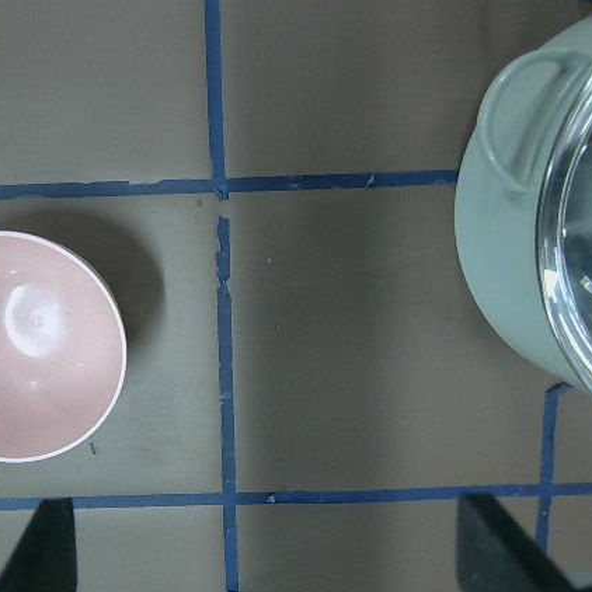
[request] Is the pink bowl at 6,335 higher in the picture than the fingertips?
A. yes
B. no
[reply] A.
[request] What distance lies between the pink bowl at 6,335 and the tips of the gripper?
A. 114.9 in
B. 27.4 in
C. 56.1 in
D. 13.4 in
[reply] D.
